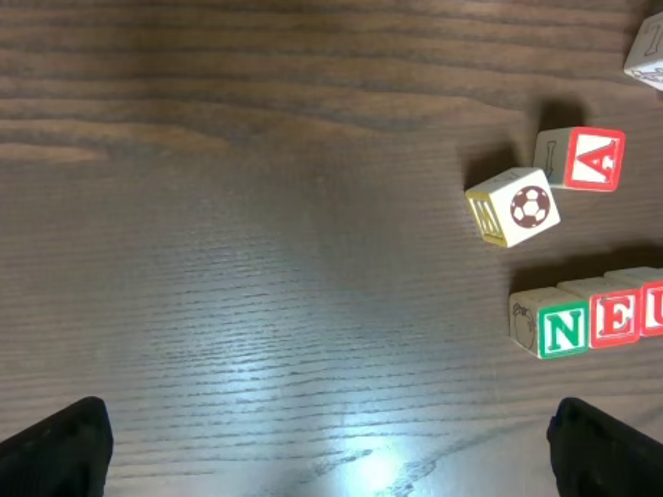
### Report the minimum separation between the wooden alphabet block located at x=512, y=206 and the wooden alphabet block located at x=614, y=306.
4.5cm

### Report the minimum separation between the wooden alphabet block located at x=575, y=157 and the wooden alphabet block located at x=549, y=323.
5.5cm

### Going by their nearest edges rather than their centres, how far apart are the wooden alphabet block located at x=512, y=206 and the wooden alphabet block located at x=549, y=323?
3.8cm

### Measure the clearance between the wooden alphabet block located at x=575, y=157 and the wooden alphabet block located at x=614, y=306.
5.1cm

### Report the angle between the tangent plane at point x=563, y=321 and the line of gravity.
87 degrees

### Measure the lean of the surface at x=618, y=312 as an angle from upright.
90 degrees

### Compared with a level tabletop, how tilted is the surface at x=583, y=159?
0 degrees

